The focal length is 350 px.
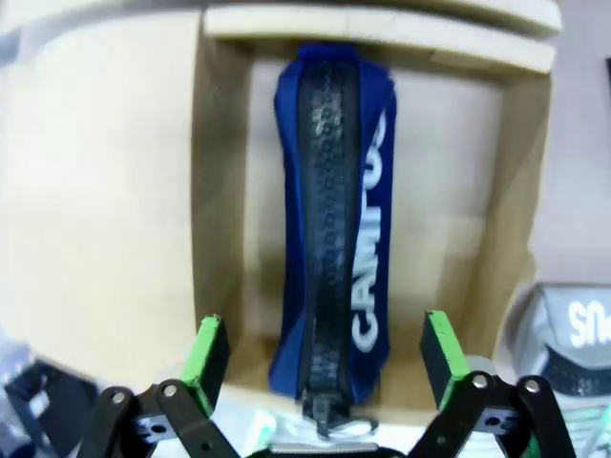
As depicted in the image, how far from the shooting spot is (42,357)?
0.725ft

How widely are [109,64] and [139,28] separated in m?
0.03

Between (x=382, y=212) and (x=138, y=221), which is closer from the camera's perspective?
(x=138, y=221)

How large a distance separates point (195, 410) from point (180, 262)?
0.374 feet

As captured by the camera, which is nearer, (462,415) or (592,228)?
(462,415)

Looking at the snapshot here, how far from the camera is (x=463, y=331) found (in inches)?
9.44

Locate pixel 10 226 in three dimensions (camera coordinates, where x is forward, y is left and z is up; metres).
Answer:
(0.194, 0.223, 0.008)

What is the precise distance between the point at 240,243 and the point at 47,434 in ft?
6.01

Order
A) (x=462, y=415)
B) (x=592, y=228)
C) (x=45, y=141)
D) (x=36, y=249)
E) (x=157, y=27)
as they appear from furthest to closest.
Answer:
1. (x=592, y=228)
2. (x=36, y=249)
3. (x=45, y=141)
4. (x=157, y=27)
5. (x=462, y=415)

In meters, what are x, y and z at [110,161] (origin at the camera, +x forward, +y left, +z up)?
(0.173, 0.111, 0.043)

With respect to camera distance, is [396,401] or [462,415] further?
[396,401]

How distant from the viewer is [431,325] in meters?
0.12

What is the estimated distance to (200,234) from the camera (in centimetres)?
19.4

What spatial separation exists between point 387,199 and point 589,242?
186mm

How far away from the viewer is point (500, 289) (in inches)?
7.46

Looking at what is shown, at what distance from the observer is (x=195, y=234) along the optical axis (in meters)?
0.18

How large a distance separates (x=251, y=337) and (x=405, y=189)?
0.17 metres

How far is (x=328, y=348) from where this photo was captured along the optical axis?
0.16 m

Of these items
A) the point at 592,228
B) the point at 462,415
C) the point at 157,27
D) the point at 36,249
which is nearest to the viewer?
the point at 462,415

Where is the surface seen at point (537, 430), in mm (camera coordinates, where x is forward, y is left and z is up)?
(67, -61, -51)

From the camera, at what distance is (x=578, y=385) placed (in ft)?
0.58

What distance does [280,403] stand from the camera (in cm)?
21.0

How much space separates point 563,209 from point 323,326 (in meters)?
0.21
